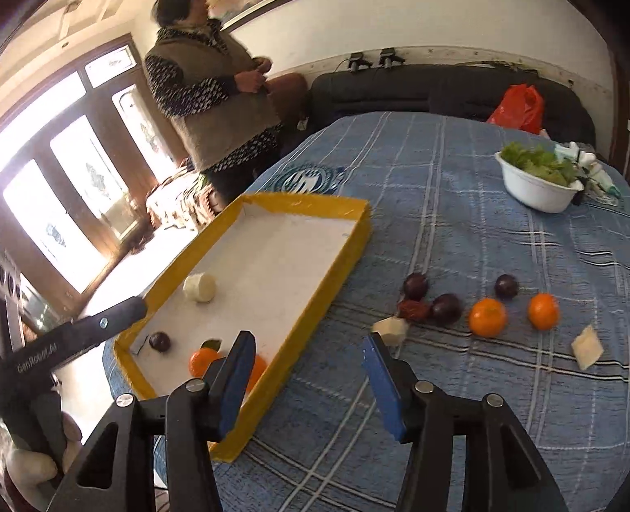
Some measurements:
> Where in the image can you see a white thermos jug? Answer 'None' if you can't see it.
None
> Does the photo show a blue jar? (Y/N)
N
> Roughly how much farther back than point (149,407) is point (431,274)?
~0.188m
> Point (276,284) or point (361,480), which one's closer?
point (361,480)
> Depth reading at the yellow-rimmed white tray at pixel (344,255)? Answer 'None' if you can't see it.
~0.252m
